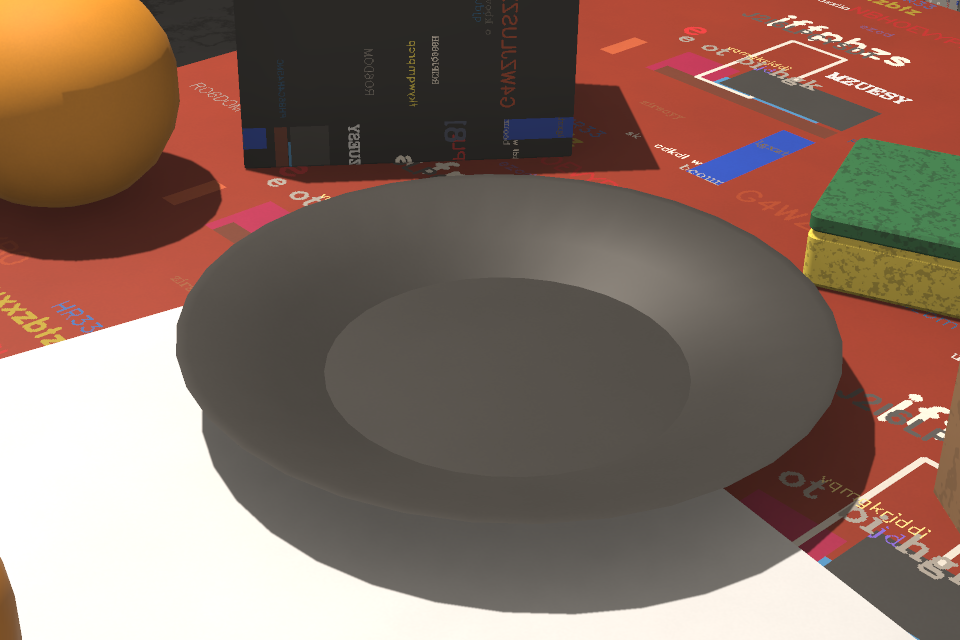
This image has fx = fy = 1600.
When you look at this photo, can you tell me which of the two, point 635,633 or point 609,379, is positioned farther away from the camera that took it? Point 609,379
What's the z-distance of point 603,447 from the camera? 40.0 cm
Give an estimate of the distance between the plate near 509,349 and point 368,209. 7.2 cm
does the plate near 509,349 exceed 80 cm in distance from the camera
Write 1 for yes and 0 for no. 0
